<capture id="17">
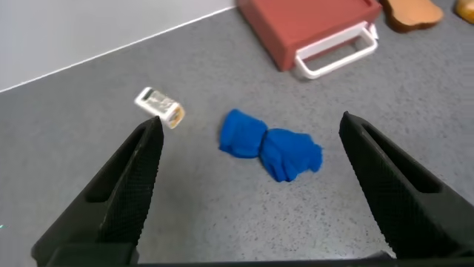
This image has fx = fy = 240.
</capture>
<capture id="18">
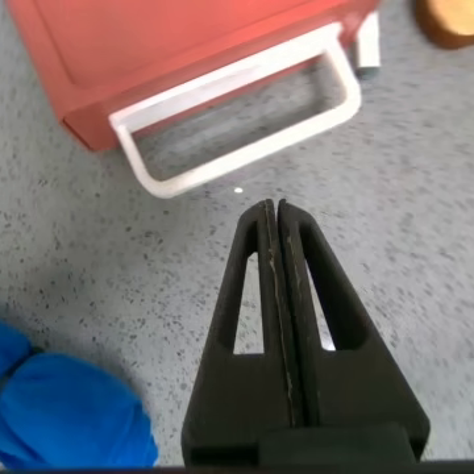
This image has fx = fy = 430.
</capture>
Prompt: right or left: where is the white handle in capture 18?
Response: right

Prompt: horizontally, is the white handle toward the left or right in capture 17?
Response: right

